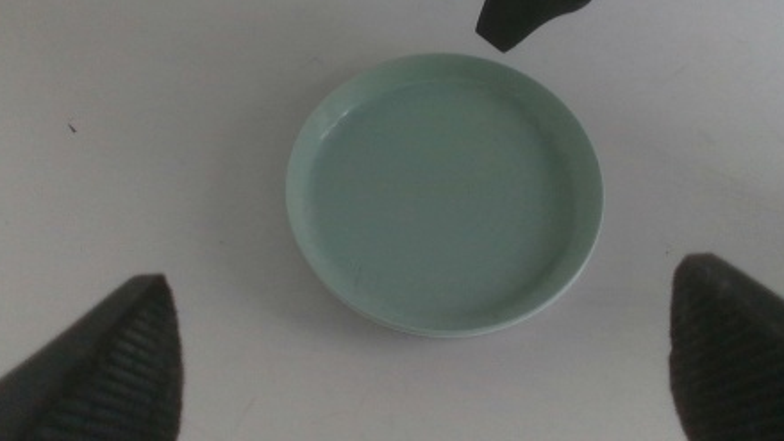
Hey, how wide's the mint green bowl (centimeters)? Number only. 19.2
